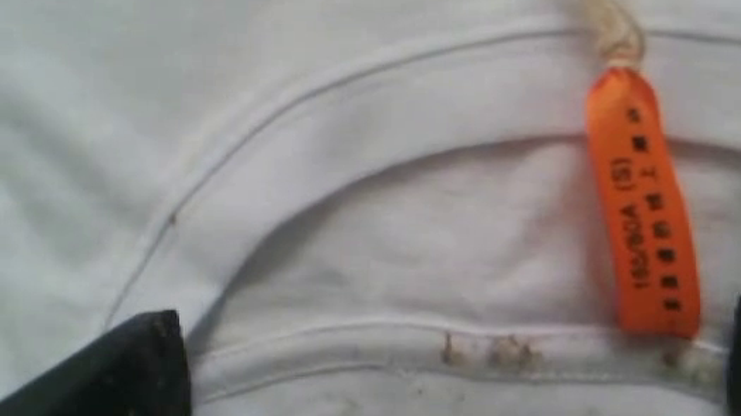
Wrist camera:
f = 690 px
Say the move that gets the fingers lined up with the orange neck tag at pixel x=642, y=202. Right: 3.0 centimeters / up: 2.8 centimeters.
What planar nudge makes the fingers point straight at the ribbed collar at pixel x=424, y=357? Left: 0.7 centimeters / down: 1.0 centimeters.
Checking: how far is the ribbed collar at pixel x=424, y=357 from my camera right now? 13.5 centimeters.
